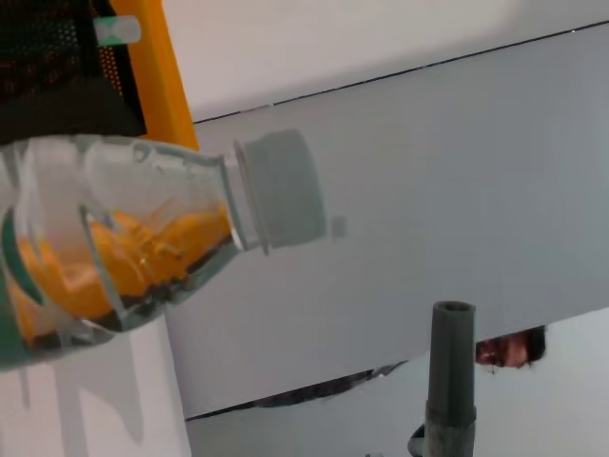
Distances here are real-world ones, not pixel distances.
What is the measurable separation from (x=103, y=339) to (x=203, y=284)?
0.095 ft

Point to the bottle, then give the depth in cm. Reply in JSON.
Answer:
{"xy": [114, 238], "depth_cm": 13.5}

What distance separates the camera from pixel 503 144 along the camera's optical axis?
2.824 feet

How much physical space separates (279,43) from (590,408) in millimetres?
2570

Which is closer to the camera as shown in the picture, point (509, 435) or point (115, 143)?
point (115, 143)

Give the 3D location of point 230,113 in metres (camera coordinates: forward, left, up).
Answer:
(0.861, 0.099, 0.174)

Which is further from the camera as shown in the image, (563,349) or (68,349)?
(563,349)

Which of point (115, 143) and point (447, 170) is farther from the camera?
point (447, 170)

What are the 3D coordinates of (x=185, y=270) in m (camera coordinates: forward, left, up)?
(0.148, 0.029, -0.010)

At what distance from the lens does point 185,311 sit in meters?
0.81

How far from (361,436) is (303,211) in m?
2.60

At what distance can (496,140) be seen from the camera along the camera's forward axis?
33.92 inches

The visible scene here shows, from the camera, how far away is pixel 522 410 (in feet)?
8.54

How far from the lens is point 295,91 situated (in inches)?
33.38

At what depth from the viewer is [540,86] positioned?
87.7 cm

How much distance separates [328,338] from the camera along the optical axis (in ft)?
2.66

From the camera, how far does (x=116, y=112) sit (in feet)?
0.97

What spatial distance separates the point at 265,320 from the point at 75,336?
676 mm
